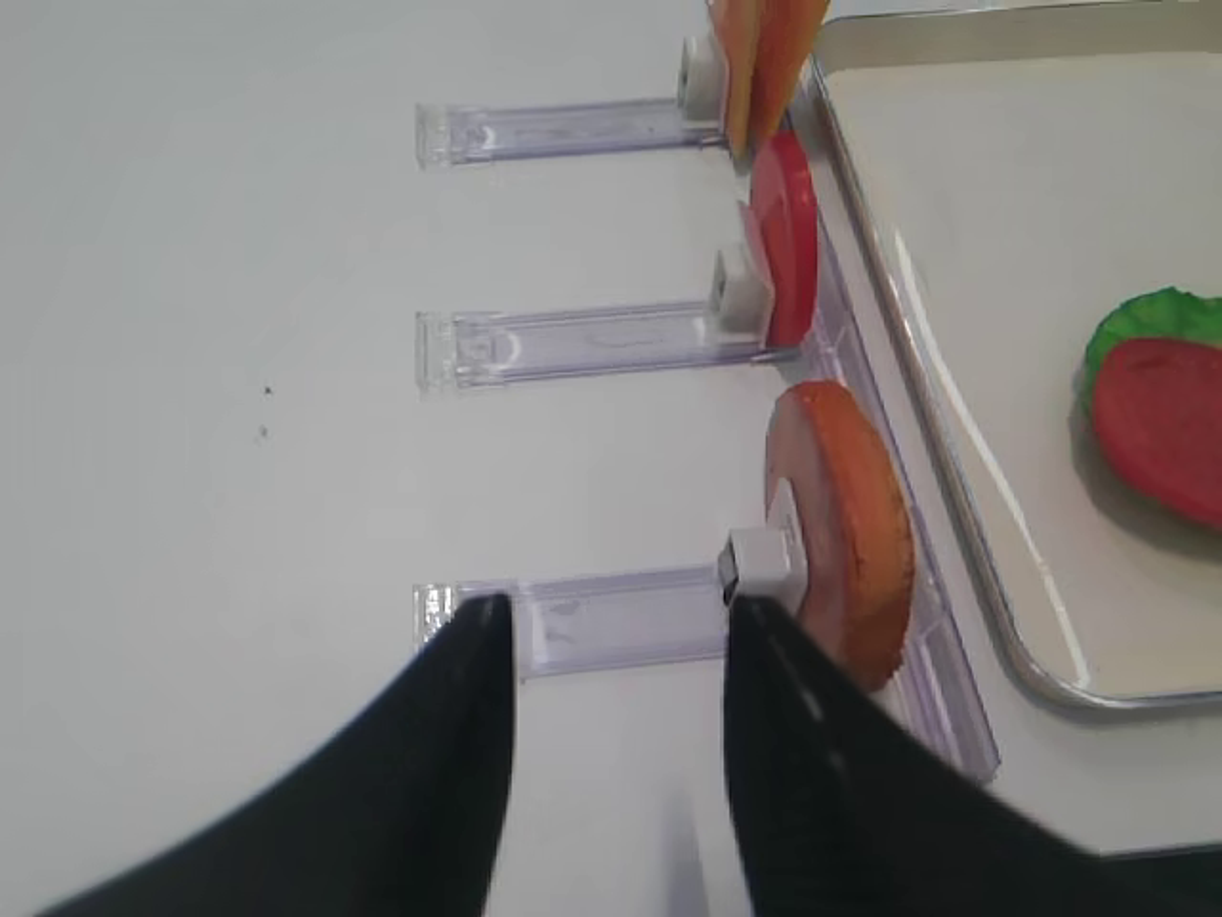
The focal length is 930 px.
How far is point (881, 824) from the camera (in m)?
0.069
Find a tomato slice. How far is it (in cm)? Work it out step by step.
Pixel: (783, 213)
Edges: (783, 128), (783, 346)
Size in the image = 346 - 128 = 218 px
True size ≈ 8.3 cm
Depth = focal length * true size / size in the image = 930 * 8.3 / 218 = 35.4 cm
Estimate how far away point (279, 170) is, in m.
0.460
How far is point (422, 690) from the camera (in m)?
0.091
